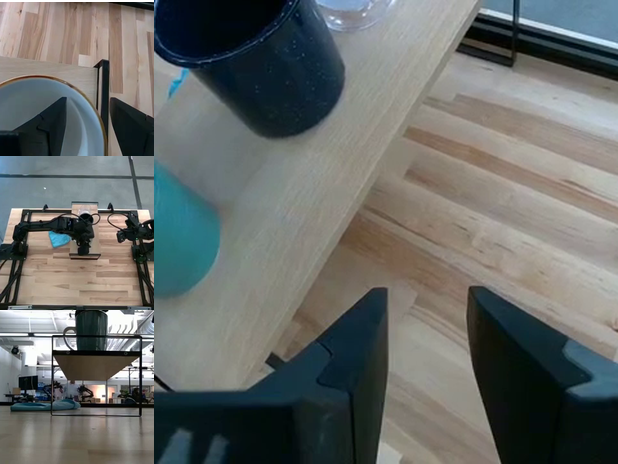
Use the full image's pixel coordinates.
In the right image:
Horizontally, the black mug at <251, 58> is offset from the gripper to the left.
Projected onto the approach axis, the distance from the fingertips to the black mug at <251, 58> comes to 0.143 m.
In end-effector coordinates, the vertical delta from the gripper's pointing axis to the black mug at <251, 58> is 0.065 m up.
